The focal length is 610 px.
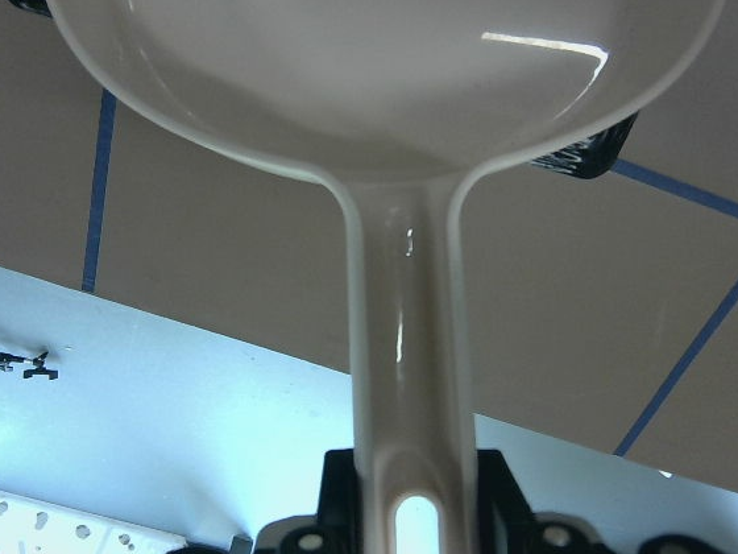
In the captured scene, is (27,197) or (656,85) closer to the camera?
(656,85)

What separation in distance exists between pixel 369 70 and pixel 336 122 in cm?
2.3

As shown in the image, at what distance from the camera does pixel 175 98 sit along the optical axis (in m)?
0.20

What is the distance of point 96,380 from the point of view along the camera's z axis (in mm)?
1525

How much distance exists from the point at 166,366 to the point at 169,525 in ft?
1.99

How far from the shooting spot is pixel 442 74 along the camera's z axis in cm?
22.4

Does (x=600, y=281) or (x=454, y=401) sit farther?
(x=600, y=281)

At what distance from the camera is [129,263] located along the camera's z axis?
0.48 meters

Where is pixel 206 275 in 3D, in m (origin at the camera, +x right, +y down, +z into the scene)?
(-0.127, -0.002, 0.478)

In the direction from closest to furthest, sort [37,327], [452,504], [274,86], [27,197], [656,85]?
1. [452,504]
2. [656,85]
3. [274,86]
4. [27,197]
5. [37,327]

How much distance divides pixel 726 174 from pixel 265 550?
41.5 centimetres

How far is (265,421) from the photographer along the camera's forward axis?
155.5 cm

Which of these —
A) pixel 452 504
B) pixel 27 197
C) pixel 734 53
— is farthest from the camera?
pixel 27 197

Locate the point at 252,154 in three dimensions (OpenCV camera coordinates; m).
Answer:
(-0.031, -0.033, 0.165)

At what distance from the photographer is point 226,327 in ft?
1.64

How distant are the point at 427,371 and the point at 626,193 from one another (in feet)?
1.10

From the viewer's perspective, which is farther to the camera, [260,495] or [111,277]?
[260,495]

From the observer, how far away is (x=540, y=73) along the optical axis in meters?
0.22

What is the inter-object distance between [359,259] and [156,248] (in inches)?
14.04

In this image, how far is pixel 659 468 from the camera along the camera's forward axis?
1.786ft

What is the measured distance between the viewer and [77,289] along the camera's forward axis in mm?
491

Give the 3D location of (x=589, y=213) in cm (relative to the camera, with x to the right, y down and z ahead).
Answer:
(15.6, -4.5, 43.3)

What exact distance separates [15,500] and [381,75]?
208.6 centimetres
